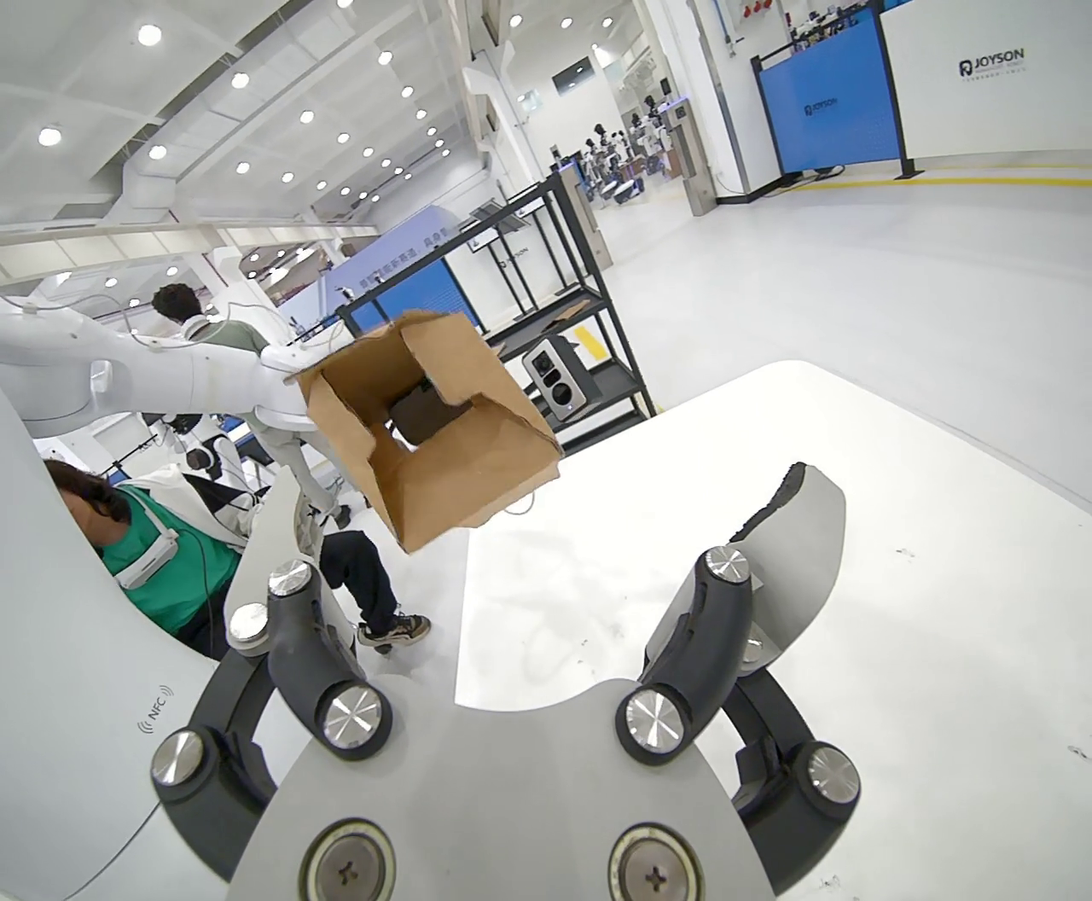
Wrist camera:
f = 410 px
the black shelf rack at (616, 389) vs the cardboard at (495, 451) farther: The black shelf rack.
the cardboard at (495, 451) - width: 3.1 in.
